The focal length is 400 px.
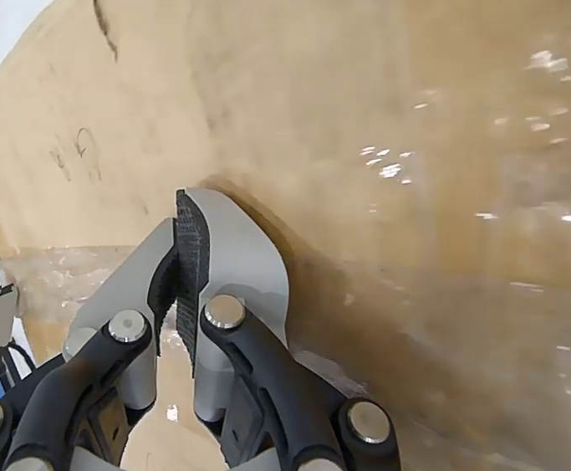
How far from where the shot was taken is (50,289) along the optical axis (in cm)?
20.6

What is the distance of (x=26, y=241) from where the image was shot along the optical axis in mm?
205

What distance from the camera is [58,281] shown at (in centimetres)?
19.7

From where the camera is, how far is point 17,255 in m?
0.221

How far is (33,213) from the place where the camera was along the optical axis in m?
0.187
